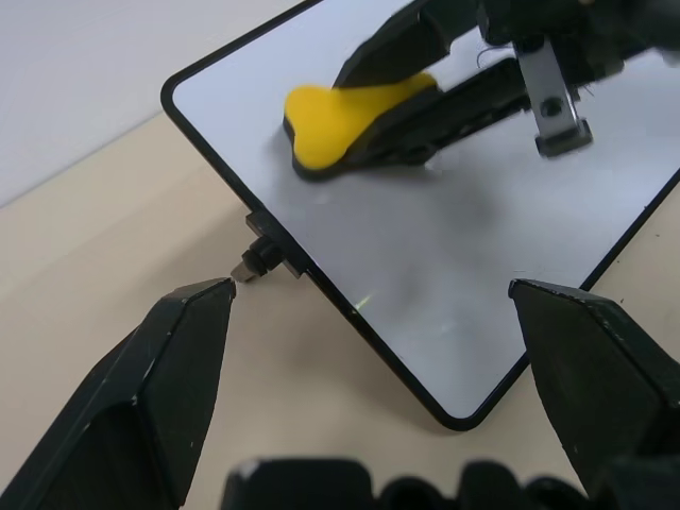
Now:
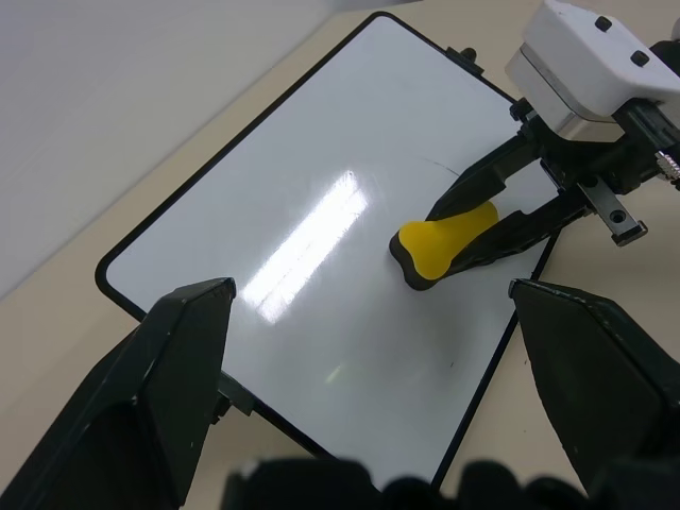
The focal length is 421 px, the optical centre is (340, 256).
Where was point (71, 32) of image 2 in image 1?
out of view
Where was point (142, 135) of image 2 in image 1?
[222, 29]
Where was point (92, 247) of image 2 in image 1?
[156, 131]
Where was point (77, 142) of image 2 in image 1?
[157, 24]
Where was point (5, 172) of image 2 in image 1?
[86, 43]
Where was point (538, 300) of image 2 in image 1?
on the gripper
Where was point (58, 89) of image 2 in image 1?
out of view
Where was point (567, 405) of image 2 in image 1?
on the gripper
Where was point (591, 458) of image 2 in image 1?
on the gripper
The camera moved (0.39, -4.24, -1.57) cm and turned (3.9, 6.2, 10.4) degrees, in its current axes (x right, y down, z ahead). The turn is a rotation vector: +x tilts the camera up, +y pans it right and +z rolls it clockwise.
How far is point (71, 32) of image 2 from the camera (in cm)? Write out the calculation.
In image 1: out of view, so can't triangulate
Depth ≈ 32.6 cm
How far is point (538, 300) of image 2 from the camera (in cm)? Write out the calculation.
In image 1: it moves with the camera, so can't triangulate
Depth ≈ 9.4 cm
